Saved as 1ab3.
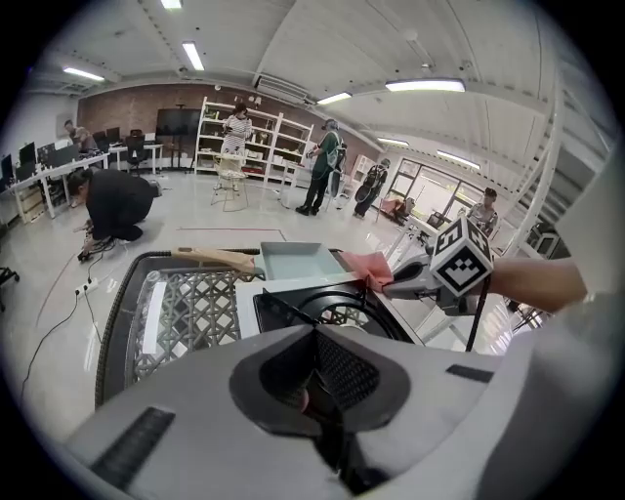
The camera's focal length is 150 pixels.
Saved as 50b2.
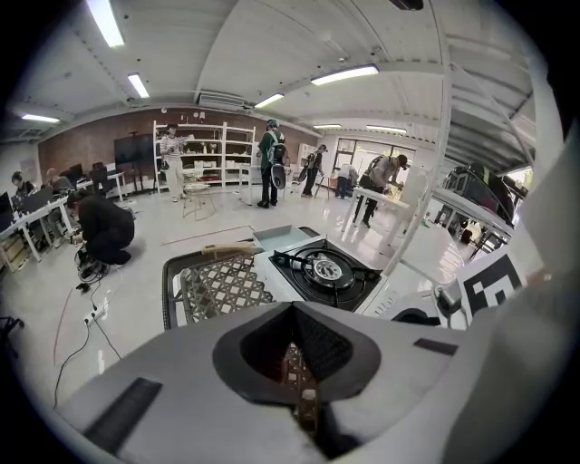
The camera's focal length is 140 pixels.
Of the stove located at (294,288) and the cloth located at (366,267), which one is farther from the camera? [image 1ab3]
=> The cloth
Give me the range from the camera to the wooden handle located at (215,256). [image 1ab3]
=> 25.2 centimetres
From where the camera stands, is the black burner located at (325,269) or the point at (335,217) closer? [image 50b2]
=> The black burner located at (325,269)
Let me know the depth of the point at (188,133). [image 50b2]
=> 285.6 centimetres
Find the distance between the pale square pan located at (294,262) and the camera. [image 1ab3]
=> 40.8 centimetres
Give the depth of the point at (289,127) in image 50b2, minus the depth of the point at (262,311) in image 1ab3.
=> 449.3 centimetres
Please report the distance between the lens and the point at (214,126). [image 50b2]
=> 310.6 centimetres
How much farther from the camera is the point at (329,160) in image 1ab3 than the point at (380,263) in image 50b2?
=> 40.4 centimetres
